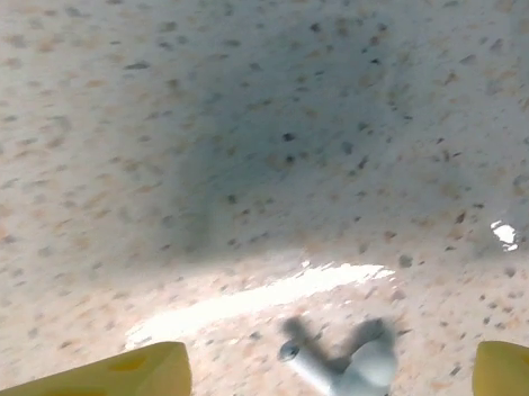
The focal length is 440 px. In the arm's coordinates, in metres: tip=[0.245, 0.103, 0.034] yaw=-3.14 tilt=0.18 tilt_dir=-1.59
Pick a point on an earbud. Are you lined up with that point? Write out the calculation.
Earbud: pixel (359, 389)
Spot straight below the gripper: (330, 301)
Gap right in the picture ≈ 0.008 m
Gap up in the picture ≈ -0.028 m
Picture right, in the arm's axes = (cos(yaw), sin(yaw)) = (cos(-3.14), sin(-3.14)) = (-1.000, -0.002)
Picture up, in the arm's axes = (-sin(yaw), cos(yaw)) = (0.002, -1.000)
Move = gap right · picture right + gap up · picture up = 0.008 · (-1.000, -0.002) + (-0.028) · (0.002, -1.000) = (-0.008, 0.028) m
New position = tip + move = (0.245, 0.103) + (-0.008, 0.028) = (0.237, 0.131) m
Length of the move = √((-0.008)² + 0.028²) = 0.029 m
Lined up (within 0.02 m)? 0.029 ≥ 0.02, so no
